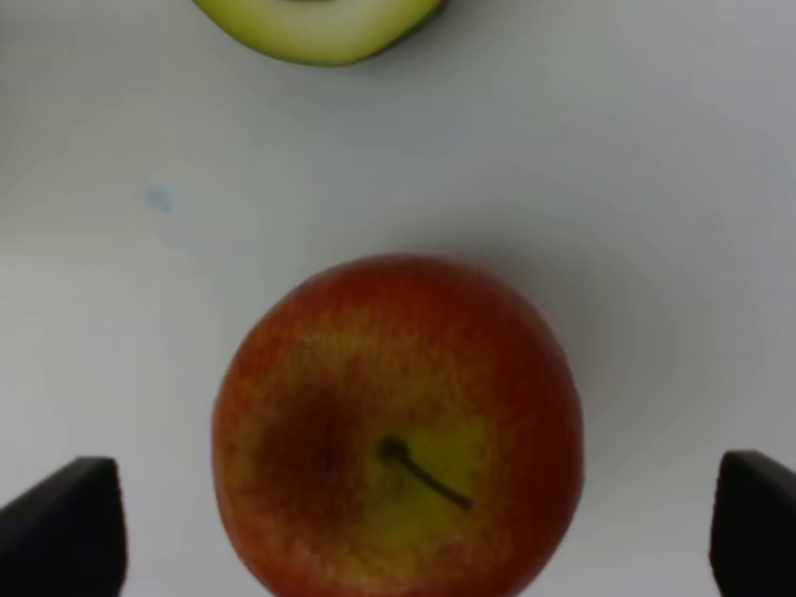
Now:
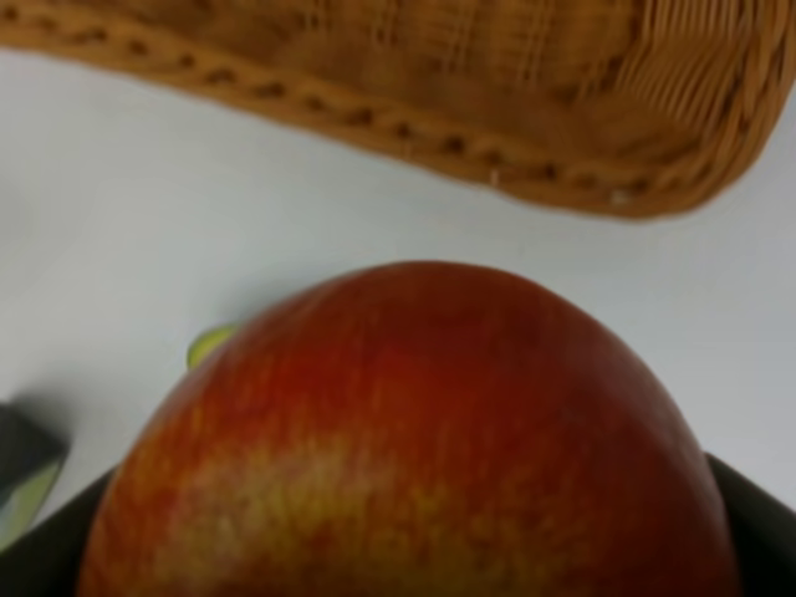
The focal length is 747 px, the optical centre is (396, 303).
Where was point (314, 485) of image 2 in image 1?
moved
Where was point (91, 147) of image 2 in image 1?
out of view
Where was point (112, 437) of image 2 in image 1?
[53, 59]
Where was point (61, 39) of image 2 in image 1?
out of view
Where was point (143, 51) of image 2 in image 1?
out of view
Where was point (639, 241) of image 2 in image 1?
out of view
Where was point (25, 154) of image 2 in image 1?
out of view
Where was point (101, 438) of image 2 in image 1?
[38, 63]
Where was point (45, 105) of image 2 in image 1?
out of view
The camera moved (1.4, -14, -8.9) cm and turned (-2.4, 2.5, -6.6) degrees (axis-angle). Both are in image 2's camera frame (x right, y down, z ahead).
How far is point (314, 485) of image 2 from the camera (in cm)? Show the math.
In image 1: it moved, so can't triangulate
Depth ≈ 7.0 cm
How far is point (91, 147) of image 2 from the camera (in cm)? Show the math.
In image 1: out of view, so can't triangulate
Depth ≈ 28.2 cm
